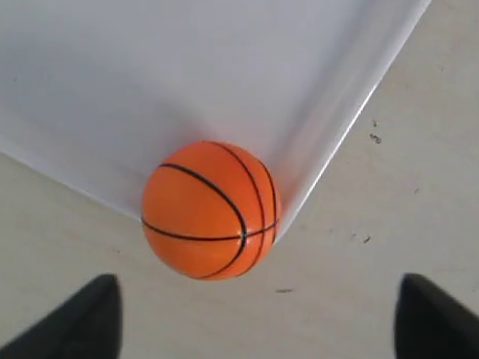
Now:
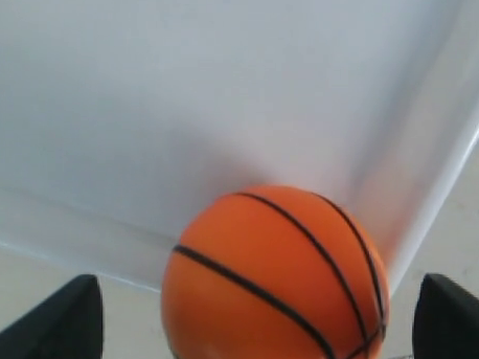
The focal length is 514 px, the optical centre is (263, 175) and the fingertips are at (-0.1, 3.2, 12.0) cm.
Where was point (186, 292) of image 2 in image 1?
[166, 187]
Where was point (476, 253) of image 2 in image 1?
[338, 219]
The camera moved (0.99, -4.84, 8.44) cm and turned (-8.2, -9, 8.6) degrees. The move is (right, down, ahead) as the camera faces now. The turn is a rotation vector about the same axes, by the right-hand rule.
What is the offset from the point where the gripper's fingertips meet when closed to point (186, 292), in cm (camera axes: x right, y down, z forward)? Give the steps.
Same point in image 1: (166, 187)
Lens distortion: small
With the camera's turn undone = (166, 187) rotated by (8.2, 9, -8.6) degrees = (245, 122)
Shift in y = 122 - 292 = -170 px
Pixels from centre = 122 - 175 = -53 px
Depth = (focal length * move down - pixels from centre * move ahead) / shift = (514 * (-4.84) - (-53) * 8.44) / (-170) = (-2487.76 - (-447.32)) / (-170) = -2040.44 / (-170) = 12.0 cm
Right of the camera = (x - centre x) * depth / focal length = (186 - 263) * 12.0 / 514 = -1.8 cm
Down from the camera = (y - centre y) * depth / focal length = (292 - 175) * 12.0 / 514 = 2.7 cm
From the fingertips = (right, down, depth) - fingertips = (-1.8, 2.7, 12.0) - (-0.1, 3.2, 12.0) = (-1.7, -0.5, 0.0) cm
If I closed now, would that point be between the fingertips? yes
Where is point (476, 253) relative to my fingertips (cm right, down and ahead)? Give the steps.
Same point in image 1: (338, 219)
Lens distortion: small
With the camera's turn undone = (338, 219) rotated by (8.2, 9, -8.6) degrees = (423, 127)
Shift in y = 127 - 253 = -126 px
Pixels from centre = 127 - 175 = -48 px
Depth = (focal length * move down - pixels from centre * move ahead) / shift = (514 * (-4.84) - (-48) * 8.44) / (-126) = (-2487.76 - (-405.12)) / (-126) = -2082.64 / (-126) = 16.5 cm
Right of the camera = (x - centre x) * depth / focal length = (476 - 263) * 16.5 / 514 = 6.8 cm
Down from the camera = (y - centre y) * depth / focal length = (253 - 175) * 16.5 / 514 = 2.5 cm
From the fingertips = (right, down, depth) - fingertips = (6.8, 2.5, 16.5) - (-0.1, 3.2, 12.0) = (6.9, -0.7, 4.5) cm
If I closed now, would that point be between the fingertips? no
